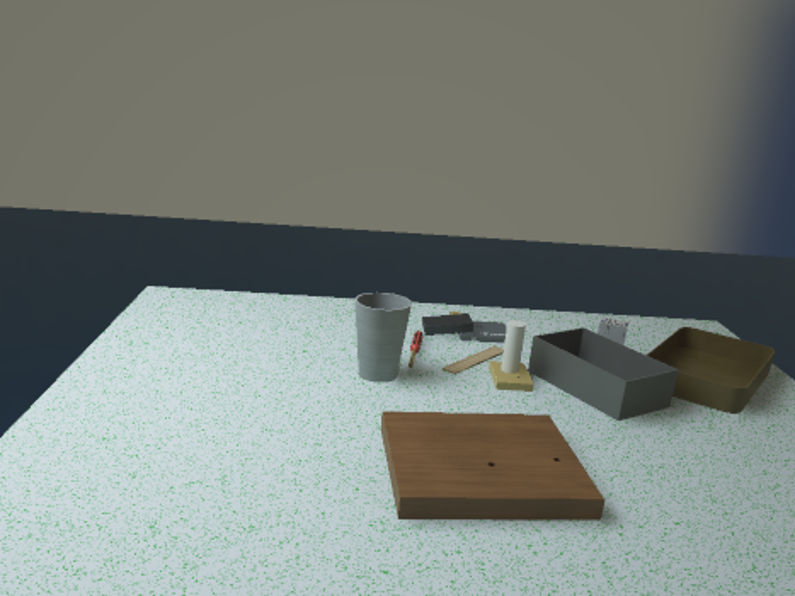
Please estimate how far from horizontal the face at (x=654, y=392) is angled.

Roughly 90 deg

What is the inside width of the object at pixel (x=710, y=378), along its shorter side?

Roughly 5 inches

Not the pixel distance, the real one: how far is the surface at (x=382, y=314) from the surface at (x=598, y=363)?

Roughly 13 inches

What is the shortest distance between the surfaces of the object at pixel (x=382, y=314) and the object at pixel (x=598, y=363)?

Roughly 7 inches

